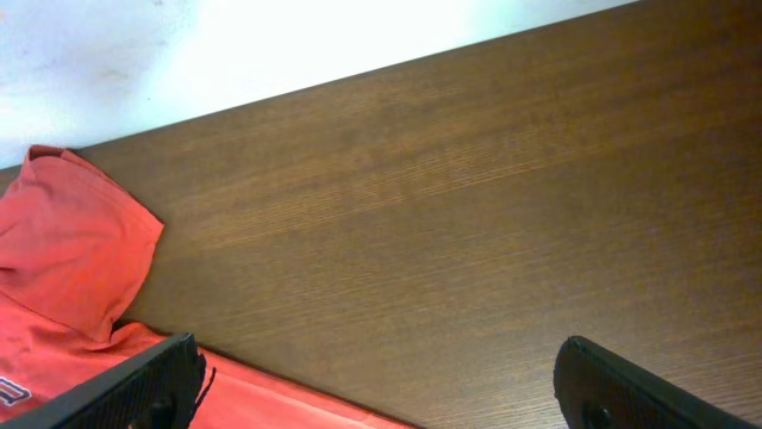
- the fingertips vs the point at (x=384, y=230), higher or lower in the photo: lower
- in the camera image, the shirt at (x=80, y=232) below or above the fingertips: above
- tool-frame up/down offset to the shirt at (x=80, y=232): down by 4.7 inches
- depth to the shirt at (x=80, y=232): 16.1 inches
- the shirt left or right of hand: left
